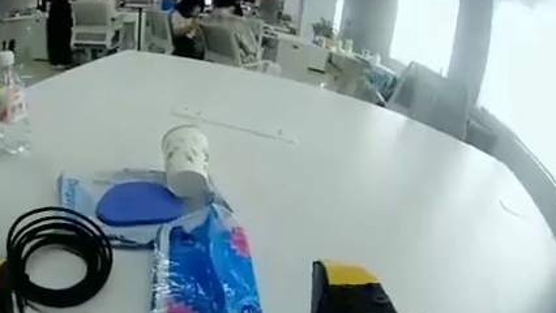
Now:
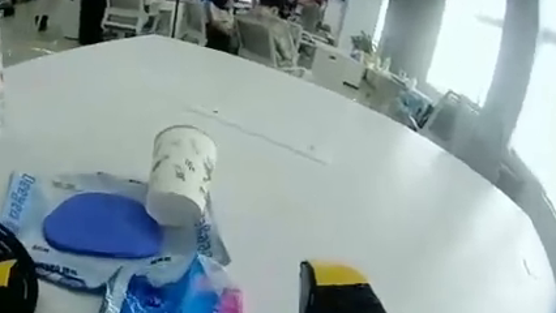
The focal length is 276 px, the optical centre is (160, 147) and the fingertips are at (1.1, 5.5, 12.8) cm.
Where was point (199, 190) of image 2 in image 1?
[203, 167]
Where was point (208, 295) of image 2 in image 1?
[223, 233]
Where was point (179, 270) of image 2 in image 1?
[201, 218]
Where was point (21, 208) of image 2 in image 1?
[74, 202]
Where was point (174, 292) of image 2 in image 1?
[200, 235]
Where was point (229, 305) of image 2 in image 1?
[238, 238]
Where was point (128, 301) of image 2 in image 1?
[172, 247]
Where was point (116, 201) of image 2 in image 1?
[144, 185]
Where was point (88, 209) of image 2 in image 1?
[125, 194]
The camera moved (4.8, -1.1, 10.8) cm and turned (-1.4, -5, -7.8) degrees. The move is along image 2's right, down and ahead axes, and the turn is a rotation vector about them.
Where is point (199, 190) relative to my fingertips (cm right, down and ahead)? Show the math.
Same point in image 1: (203, 167)
Lens distortion: small
With the camera's turn undone = (203, 167) rotated by (1.4, 5, 7.8) degrees = (225, 168)
Disparity in x = 225 - 199 = 26 px
Pixels from centre = 225 - 160 = 65 px
Depth = (focal length * move right - pixels from centre * move ahead) / disparity = (276 * 4.8 - 65 * 10.8) / 26 = (1324.8 - 702) / 26 = 622.8 / 26 = 24.0 cm
Right of the camera = (x - centre x) * depth / focal length = (199 - 160) * 24.0 / 276 = 3.4 cm
Down from the camera = (y - centre y) * depth / focal length = (190 - 147) * 24.0 / 276 = 3.7 cm
Offset = (right, down, depth) - fingertips = (3.4, 3.7, 24.0) - (1.1, 5.5, 12.8) = (2.3, -1.8, 11.2) cm
Would closing now pinch that exact spot? no
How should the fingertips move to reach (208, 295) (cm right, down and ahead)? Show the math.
Same point in image 1: (223, 233)
Lens distortion: too large to triangulate
Estimated depth ≈ 17.2 cm
Right of the camera ≈ 3.3 cm
Down from the camera ≈ 10.4 cm
Offset = (right, down, depth) - fingertips = (3.3, 10.4, 17.2) - (1.1, 5.5, 12.8) = (2.2, 4.9, 4.4) cm
Would closing now pinch that exact spot? no
